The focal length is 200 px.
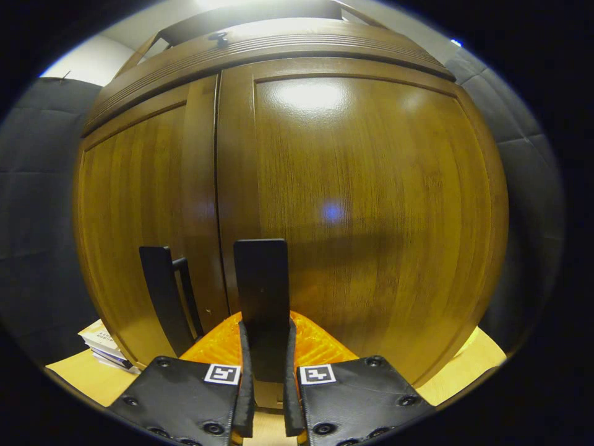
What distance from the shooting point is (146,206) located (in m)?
0.17

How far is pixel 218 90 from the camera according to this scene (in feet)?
0.52

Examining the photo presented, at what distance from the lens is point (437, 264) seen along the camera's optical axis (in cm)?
17.3

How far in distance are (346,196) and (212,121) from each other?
151 mm

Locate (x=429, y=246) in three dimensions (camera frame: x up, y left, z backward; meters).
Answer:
(-0.025, -0.138, -0.173)

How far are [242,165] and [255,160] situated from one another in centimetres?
1.2

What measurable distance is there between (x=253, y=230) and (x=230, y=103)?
14.6 centimetres

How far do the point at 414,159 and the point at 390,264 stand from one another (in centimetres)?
11.8

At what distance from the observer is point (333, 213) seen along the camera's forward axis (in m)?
0.17

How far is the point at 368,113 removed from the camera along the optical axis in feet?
0.51

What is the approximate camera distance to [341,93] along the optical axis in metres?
0.15

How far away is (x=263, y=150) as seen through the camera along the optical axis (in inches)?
6.45

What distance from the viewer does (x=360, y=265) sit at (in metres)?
0.17

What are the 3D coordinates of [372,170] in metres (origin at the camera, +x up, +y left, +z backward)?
(0.053, -0.070, -0.167)

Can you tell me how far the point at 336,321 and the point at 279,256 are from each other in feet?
0.41

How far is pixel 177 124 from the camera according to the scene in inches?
6.47

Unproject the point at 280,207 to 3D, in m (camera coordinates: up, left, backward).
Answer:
(0.015, 0.013, -0.165)

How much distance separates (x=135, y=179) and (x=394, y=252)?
291 millimetres
